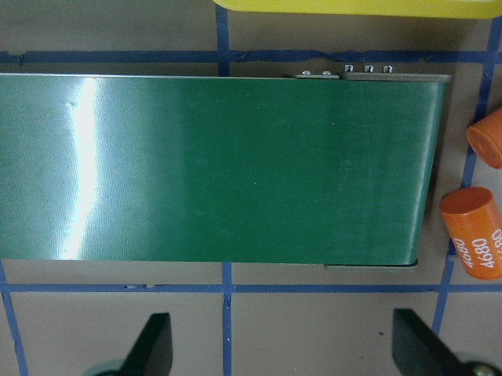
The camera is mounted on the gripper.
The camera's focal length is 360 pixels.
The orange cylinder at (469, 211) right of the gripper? yes
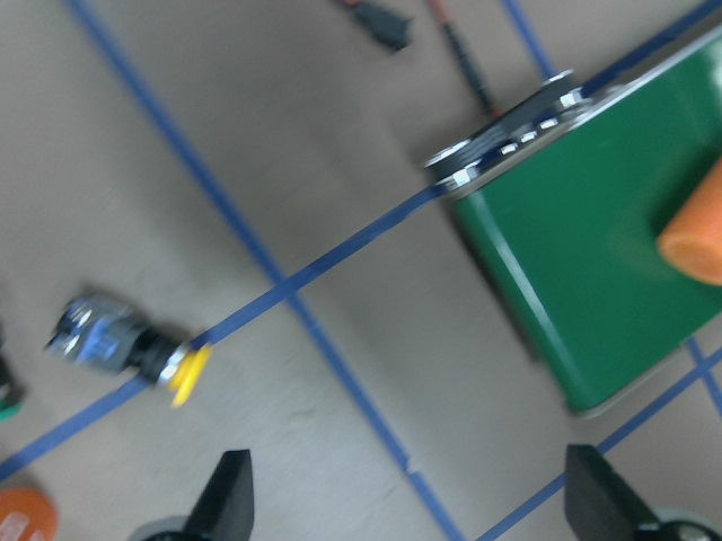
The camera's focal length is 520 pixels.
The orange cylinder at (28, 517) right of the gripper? no
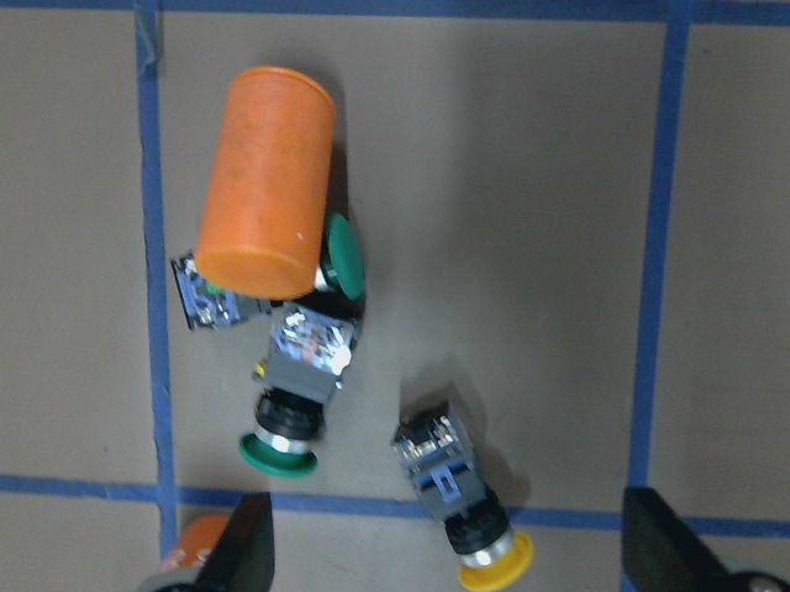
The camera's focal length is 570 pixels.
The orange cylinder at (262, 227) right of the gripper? no
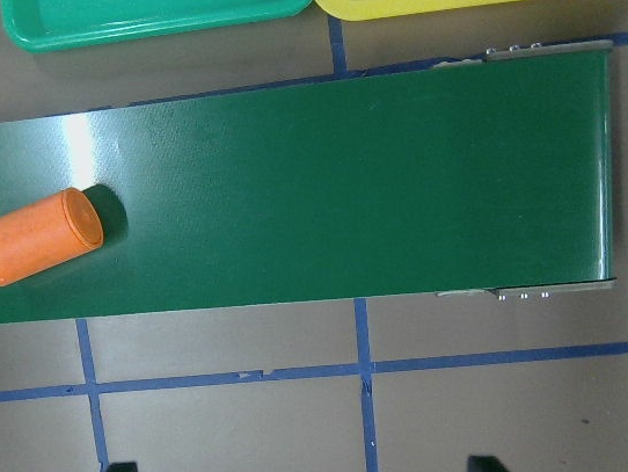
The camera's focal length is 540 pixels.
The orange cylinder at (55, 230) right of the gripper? no
